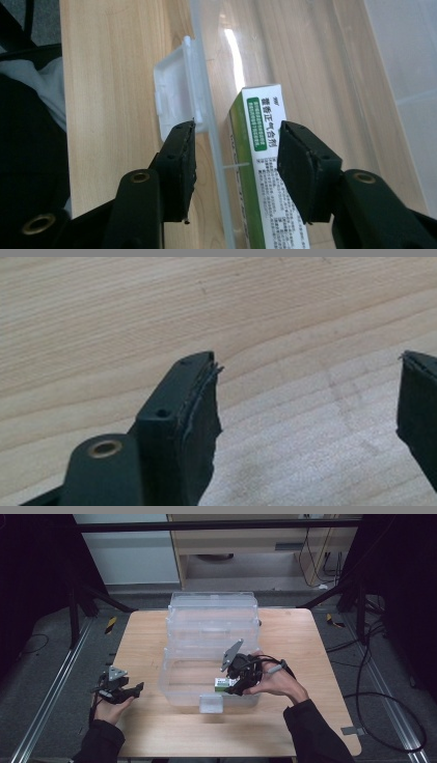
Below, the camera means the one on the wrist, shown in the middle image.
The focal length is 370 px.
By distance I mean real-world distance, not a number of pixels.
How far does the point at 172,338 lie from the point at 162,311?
17mm

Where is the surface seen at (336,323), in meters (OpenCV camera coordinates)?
(0.054, -0.027, 0.164)

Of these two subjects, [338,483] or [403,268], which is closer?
[338,483]

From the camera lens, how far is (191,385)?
0.085 m

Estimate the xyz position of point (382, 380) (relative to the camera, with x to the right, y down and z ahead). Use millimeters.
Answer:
(69, -1, 149)

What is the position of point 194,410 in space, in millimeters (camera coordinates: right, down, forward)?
(-5, 6, 82)

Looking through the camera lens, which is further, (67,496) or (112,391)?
(112,391)

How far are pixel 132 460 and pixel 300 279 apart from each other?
5.46 inches

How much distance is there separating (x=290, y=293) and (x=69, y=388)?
110 mm

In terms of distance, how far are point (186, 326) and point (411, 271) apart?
0.114 m

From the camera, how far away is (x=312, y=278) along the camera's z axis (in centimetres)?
17.7

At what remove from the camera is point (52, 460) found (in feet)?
0.528

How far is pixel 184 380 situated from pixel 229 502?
71 mm

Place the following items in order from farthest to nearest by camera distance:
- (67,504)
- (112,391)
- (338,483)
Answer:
(112,391), (338,483), (67,504)

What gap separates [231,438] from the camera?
151mm

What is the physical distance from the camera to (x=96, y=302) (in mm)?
192

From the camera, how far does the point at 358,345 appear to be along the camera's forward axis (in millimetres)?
158

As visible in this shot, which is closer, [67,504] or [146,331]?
[67,504]

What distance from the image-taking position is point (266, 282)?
181 millimetres

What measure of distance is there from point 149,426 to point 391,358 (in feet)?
0.392

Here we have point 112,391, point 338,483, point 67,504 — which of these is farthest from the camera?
point 112,391

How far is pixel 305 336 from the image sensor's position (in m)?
0.164

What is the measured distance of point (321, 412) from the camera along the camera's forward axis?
0.149m
